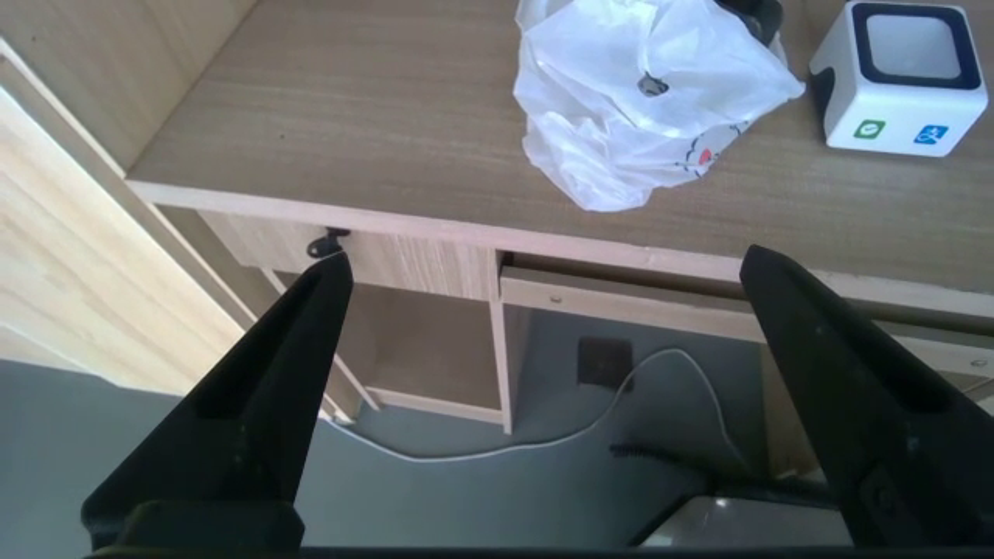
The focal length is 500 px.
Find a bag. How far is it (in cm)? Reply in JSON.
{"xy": [637, 93], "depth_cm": 33.5}
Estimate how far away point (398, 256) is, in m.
0.480
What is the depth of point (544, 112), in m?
0.369
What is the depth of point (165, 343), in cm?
72.1
